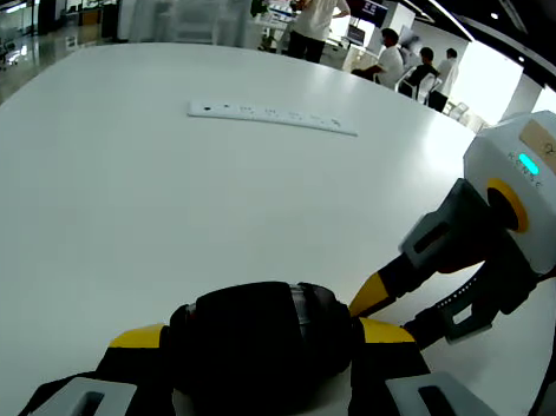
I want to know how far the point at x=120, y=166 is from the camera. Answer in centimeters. 21.8 centimeters.
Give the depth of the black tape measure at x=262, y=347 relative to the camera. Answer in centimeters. 8.0 centimeters.
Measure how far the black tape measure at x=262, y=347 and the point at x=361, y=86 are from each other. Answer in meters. 0.894 meters.
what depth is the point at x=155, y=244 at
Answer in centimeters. 17.5 centimeters.
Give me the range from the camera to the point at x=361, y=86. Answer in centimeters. 77.4 centimeters.
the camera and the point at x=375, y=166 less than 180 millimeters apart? Nope.
